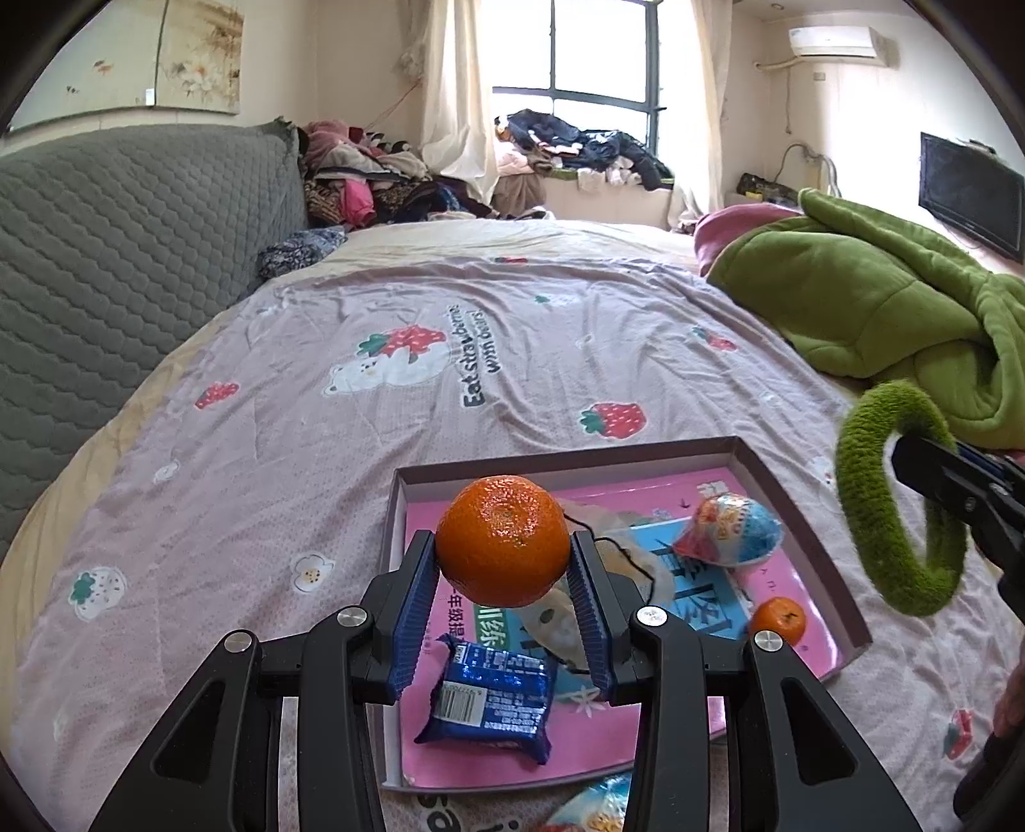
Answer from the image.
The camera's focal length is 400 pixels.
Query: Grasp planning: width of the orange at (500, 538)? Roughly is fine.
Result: 4 cm
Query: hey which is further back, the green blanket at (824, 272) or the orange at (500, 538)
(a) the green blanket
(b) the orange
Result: a
